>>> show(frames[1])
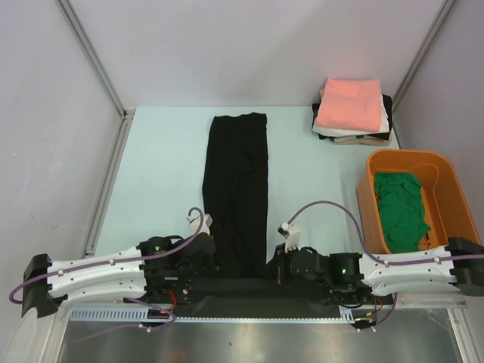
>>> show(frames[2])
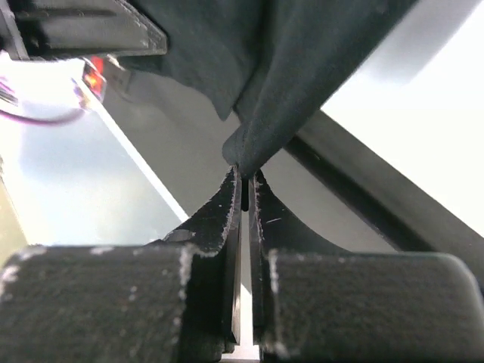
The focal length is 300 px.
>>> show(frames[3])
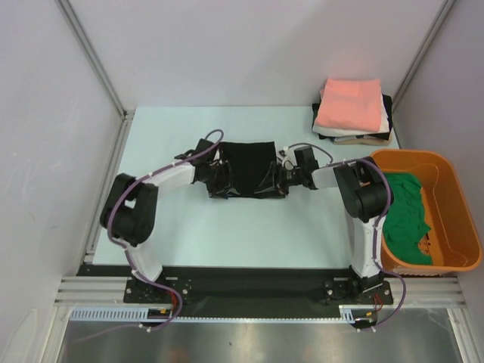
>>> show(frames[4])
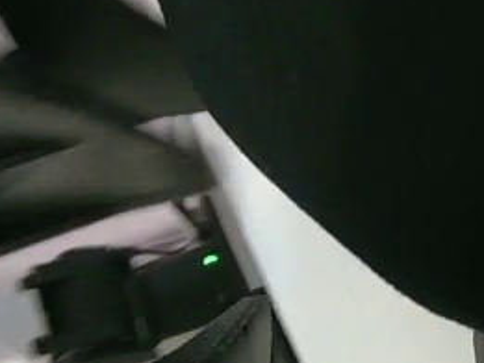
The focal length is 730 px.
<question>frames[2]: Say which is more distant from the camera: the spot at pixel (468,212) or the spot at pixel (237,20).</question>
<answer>The spot at pixel (237,20)</answer>
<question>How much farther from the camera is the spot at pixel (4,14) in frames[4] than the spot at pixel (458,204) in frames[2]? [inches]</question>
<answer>3.7 inches</answer>
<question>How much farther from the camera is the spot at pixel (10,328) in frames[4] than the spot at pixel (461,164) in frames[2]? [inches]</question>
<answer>14.4 inches</answer>
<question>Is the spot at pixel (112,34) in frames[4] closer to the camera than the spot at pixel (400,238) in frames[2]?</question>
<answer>Nope</answer>
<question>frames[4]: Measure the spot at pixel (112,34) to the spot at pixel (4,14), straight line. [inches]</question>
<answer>1.3 inches</answer>
